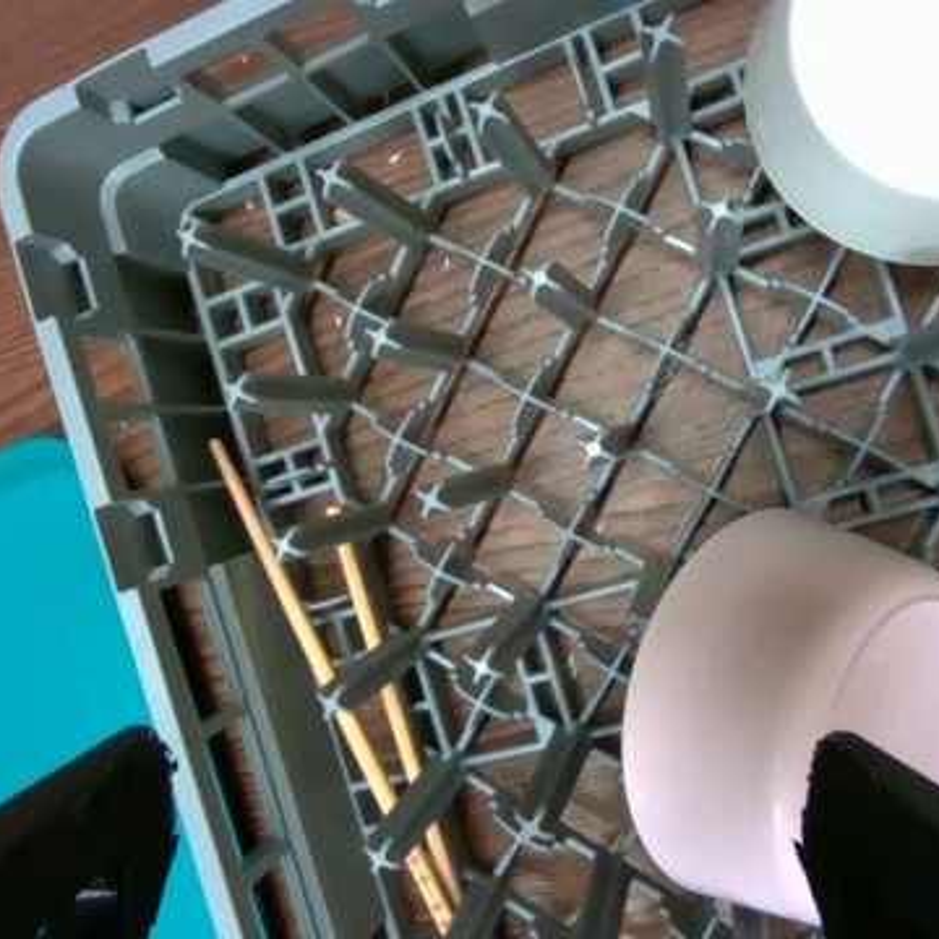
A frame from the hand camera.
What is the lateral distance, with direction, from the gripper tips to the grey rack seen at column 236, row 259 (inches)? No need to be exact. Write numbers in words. three inches left
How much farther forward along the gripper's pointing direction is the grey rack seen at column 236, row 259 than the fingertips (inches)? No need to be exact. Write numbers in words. nine inches
